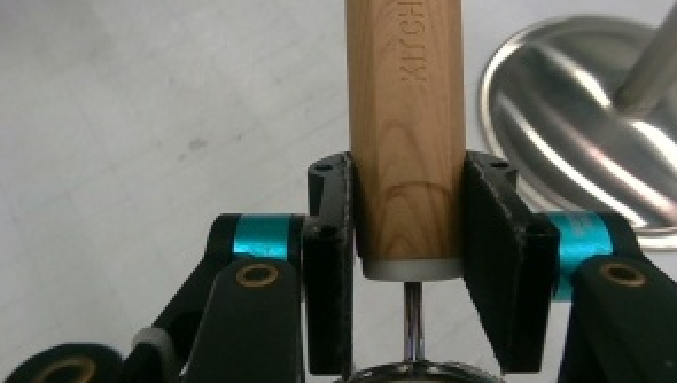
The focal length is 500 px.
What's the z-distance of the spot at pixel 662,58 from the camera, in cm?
The camera is 21.0 centimeters from the spot at pixel 662,58.

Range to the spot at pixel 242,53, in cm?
Approximately 28.6 centimeters.

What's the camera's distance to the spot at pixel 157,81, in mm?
Maybe 278 millimeters.

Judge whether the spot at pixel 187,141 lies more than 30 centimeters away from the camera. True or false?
false

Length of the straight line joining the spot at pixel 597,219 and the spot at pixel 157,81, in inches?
About 10.1 inches apart.

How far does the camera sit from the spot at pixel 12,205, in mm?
I'd estimate 244 millimeters.

